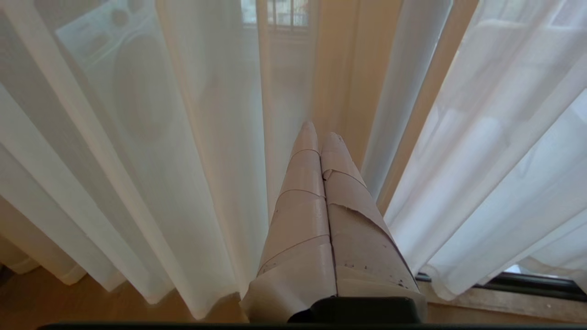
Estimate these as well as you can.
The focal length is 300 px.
* **the spot at pixel (183, 210) depth:** 79.3 cm
